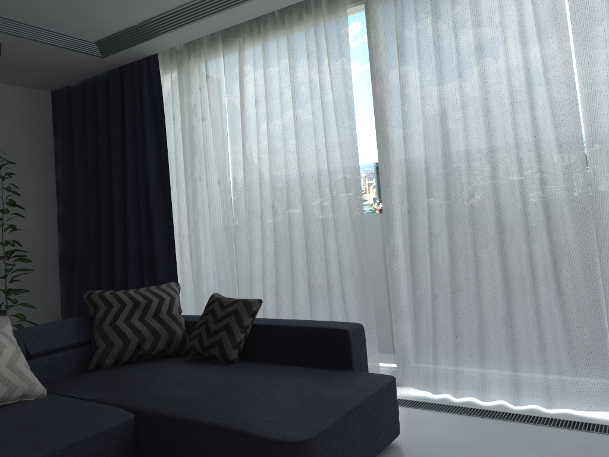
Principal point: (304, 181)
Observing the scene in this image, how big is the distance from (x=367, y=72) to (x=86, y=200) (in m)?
2.97

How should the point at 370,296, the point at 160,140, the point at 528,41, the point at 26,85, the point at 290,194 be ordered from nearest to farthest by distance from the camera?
1. the point at 528,41
2. the point at 370,296
3. the point at 290,194
4. the point at 160,140
5. the point at 26,85

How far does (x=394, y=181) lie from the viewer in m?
3.21

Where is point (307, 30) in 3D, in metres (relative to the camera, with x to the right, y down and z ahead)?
(0.02, -1.05, 3.64)

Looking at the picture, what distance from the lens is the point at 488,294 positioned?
2897 millimetres

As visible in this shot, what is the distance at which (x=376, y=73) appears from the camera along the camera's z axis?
3303 millimetres

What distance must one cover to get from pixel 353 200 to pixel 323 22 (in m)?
1.21

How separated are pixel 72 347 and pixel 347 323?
1.59 m

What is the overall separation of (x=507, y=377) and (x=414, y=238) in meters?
0.89

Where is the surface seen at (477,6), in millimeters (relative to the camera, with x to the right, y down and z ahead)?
(963, -970, 2917)

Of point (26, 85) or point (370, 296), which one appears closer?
point (370, 296)

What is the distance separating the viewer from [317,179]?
3616mm

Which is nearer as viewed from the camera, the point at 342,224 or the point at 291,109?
the point at 342,224

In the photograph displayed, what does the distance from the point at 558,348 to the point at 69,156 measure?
4.42 metres

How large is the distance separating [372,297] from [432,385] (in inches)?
25.7

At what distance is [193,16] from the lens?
12.0ft

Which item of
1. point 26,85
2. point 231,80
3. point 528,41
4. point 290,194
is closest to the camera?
point 528,41

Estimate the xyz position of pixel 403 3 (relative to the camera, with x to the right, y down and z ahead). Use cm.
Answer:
(60, -107, 317)

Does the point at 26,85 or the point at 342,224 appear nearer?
the point at 342,224

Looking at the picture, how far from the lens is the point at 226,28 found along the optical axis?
160 inches

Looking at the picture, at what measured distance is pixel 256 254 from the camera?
3.86m

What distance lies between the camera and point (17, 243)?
432 cm

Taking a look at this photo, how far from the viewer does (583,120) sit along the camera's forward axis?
265cm
